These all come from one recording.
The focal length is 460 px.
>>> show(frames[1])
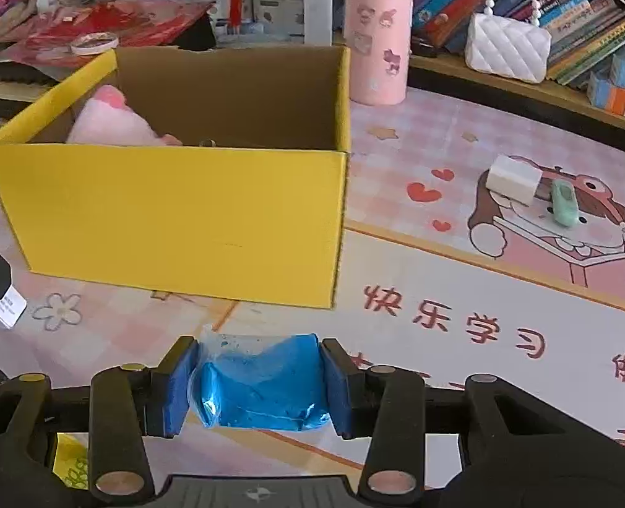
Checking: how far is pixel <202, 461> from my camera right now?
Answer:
225 mm
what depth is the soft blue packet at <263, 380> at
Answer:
120 mm
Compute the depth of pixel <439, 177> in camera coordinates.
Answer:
454 mm
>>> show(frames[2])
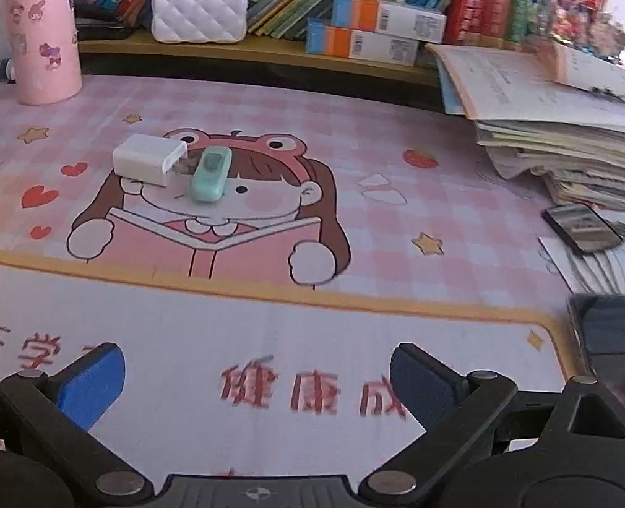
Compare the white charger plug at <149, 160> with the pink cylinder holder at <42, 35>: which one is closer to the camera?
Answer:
The white charger plug
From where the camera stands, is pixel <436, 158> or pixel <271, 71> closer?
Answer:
Pixel <436, 158>
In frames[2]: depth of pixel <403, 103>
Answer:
588 mm
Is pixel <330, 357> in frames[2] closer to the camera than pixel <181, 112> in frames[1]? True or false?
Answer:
True
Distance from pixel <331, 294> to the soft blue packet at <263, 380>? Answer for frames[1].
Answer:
185 mm
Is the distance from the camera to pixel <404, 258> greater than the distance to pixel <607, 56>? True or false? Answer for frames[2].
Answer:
False
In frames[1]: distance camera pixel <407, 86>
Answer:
648 mm
